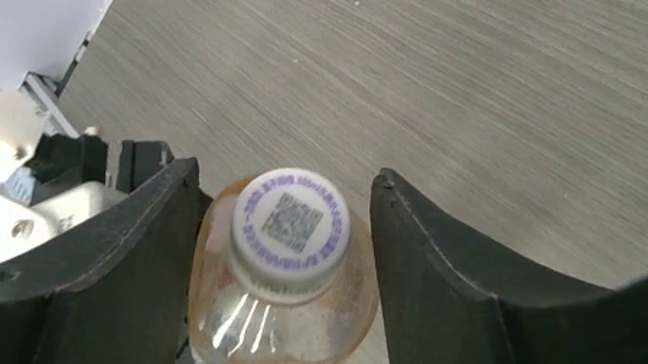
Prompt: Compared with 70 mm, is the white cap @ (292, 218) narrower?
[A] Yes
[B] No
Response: A

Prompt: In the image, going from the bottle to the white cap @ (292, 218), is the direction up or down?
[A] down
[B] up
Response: B

